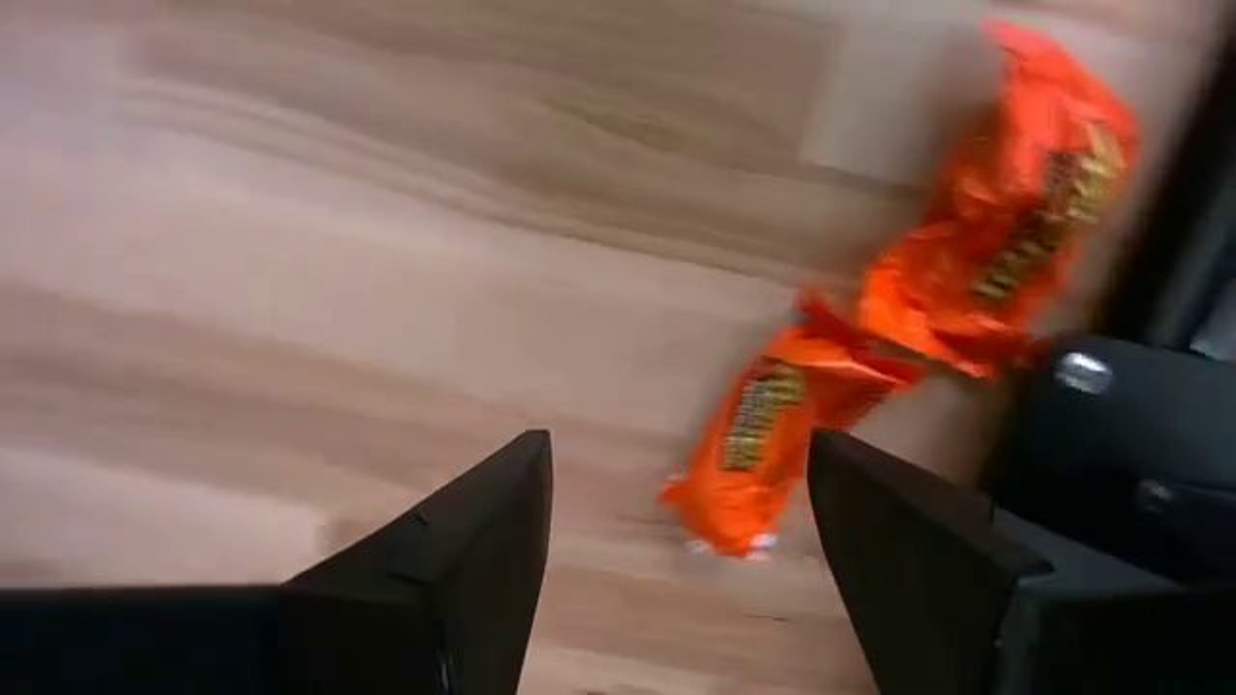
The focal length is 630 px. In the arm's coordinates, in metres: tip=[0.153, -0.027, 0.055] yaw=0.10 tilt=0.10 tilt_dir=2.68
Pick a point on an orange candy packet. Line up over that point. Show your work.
Orange candy packet: at (968, 277)
Going straight down, the gripper lands at: (689, 339)
Error right in the picture ≈ 0.066 m
Error up in the picture ≈ 0.021 m
Picture right, in the arm's axes = (cos(yaw), sin(yaw)) = (cos(0.10), sin(0.10)) = (0.995, 0.100)
Picture up, in the arm's axes = (-sin(yaw), cos(yaw)) = (-0.100, 0.995)
Move = error right · picture right + error up · picture up = 0.066 · (0.995, 0.100) + 0.021 · (-0.100, 0.995) = (0.064, 0.027) m
Target = tip + move = (0.153, -0.027) + (0.064, 0.027) = (0.217, 0.000) m
Length of the move = √(0.064² + 0.027²) = 0.069 m
Lined up already (within 0.02 m)? 0.069 ≥ 0.02, so no
